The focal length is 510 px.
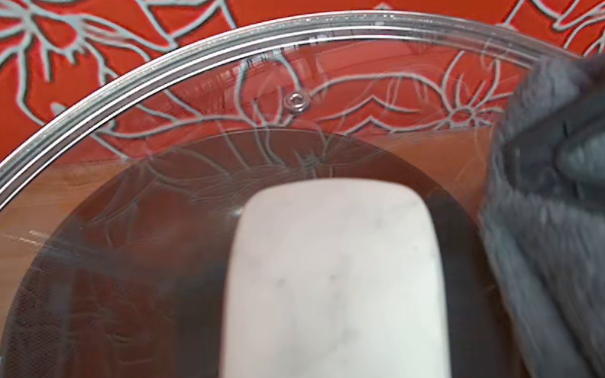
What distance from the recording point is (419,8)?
51.3cm

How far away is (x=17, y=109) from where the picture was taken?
1.692ft

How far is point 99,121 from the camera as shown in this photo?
16.7 centimetres

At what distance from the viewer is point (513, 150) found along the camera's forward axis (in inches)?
5.68

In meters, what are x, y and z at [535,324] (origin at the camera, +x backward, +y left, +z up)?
(-0.136, -0.063, -0.034)

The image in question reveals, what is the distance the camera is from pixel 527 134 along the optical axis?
0.465 ft

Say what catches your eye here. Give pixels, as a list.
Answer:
- cream-white bar handle (335, 350)

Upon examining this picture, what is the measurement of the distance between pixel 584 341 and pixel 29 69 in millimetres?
509

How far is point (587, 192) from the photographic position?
131 mm

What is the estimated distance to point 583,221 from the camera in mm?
131

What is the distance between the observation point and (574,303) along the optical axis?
0.129 m

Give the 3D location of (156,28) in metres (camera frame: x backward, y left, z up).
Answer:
(-0.485, 0.136, 0.143)
